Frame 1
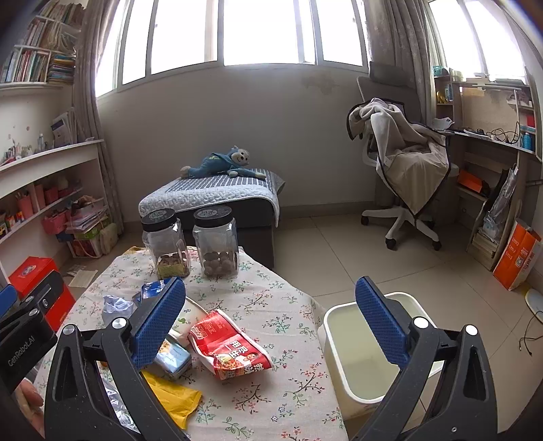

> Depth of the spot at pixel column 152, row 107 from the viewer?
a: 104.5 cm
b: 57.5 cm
a
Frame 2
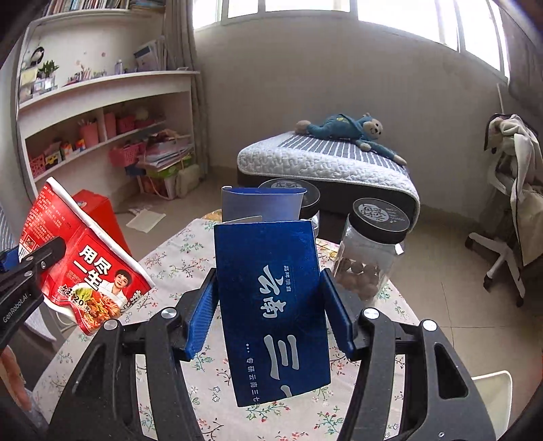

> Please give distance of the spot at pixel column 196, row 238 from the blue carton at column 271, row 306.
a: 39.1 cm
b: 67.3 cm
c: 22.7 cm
a
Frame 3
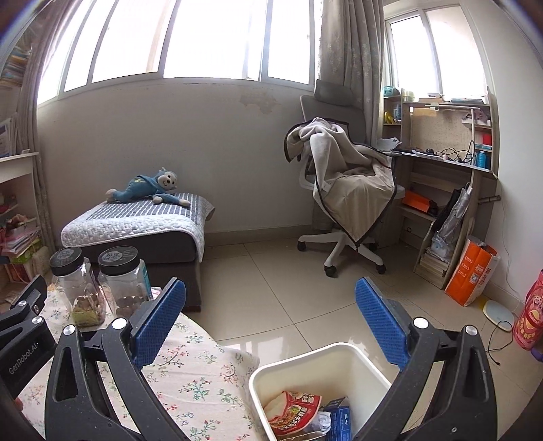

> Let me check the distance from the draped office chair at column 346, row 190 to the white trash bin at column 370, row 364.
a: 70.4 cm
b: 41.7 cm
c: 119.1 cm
a
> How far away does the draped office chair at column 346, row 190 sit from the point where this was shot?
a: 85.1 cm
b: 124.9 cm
a
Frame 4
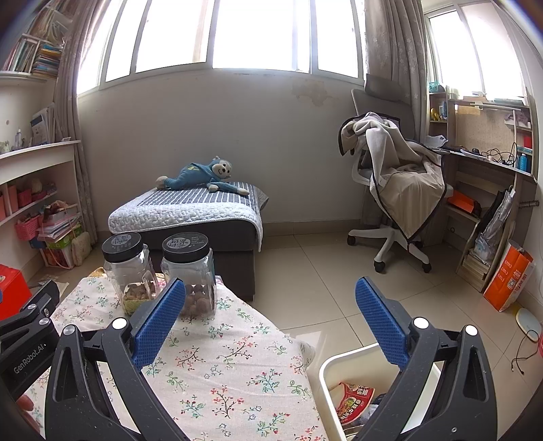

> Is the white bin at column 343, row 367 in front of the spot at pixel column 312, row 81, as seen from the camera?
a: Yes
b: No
a
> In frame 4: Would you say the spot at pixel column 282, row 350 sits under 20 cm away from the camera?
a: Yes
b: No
b
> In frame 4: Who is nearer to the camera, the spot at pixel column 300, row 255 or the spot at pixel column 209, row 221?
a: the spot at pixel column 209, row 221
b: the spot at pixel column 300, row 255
a
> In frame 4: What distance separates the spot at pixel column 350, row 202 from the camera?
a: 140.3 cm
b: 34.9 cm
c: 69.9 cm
a
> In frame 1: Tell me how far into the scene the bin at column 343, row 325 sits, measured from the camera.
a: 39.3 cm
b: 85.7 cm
a
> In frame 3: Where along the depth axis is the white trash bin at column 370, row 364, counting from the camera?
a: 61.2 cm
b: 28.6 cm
b
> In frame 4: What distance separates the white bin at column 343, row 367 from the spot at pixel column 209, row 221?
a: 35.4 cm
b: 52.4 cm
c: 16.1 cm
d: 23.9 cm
b
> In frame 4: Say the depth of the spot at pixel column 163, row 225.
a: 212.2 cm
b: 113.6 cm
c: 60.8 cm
c
